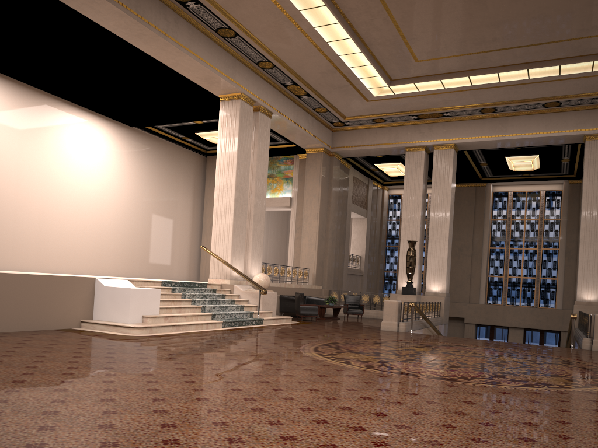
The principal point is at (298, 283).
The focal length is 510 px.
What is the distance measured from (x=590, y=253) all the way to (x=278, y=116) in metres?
10.7

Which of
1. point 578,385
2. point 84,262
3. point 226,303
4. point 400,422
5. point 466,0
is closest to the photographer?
point 400,422

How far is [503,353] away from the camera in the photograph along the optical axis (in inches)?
387

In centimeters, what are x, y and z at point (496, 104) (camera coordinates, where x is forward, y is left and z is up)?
(1655, -636, 574)

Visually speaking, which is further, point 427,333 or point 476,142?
point 476,142

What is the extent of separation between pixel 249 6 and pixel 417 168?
9.09 metres

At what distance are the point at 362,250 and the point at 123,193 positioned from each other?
1133 cm

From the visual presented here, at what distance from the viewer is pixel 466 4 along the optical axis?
37.1 feet

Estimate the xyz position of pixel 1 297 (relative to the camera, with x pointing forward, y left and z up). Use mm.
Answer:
(8310, 4806, -230)

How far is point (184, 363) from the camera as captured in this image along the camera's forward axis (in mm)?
6350

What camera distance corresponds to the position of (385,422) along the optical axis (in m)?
4.09

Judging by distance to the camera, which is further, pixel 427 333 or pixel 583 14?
pixel 427 333

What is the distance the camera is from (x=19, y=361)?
19.1ft

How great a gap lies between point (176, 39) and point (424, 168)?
1012cm

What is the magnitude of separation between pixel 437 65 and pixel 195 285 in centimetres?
905

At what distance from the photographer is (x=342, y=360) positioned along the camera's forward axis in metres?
7.49

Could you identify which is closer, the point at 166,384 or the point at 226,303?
the point at 166,384

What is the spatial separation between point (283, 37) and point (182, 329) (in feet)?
25.9

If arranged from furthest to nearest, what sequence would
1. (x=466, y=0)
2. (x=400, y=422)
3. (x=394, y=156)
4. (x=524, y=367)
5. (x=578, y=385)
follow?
(x=394, y=156), (x=466, y=0), (x=524, y=367), (x=578, y=385), (x=400, y=422)

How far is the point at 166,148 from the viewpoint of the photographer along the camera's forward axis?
20.0 meters

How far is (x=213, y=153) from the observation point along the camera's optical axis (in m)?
21.7

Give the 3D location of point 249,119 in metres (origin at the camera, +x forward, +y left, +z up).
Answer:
(14.93, 1.43, 4.74)

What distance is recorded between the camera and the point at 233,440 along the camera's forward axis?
3390mm
